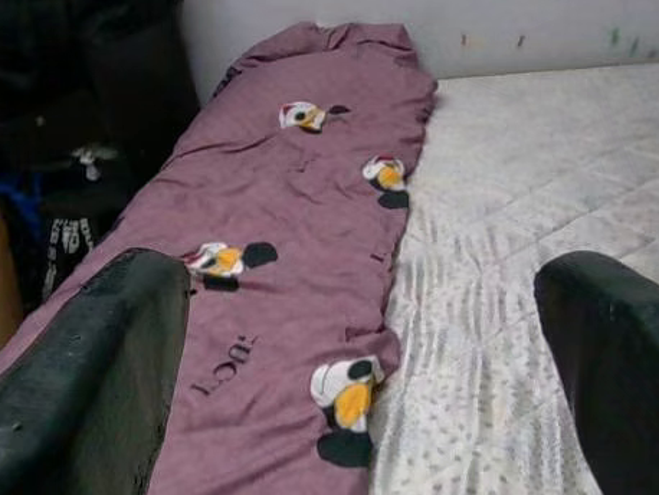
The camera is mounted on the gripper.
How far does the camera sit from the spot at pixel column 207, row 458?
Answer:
52.6 centimeters
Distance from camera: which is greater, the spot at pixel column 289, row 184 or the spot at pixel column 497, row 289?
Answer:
The spot at pixel column 289, row 184
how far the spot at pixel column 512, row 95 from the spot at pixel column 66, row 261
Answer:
101.1 centimeters
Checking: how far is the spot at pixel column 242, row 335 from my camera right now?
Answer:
66.5 centimeters
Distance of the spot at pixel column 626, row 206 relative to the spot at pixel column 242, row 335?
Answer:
53.9 centimeters
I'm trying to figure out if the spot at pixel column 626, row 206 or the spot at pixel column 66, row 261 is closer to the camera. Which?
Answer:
The spot at pixel column 626, row 206
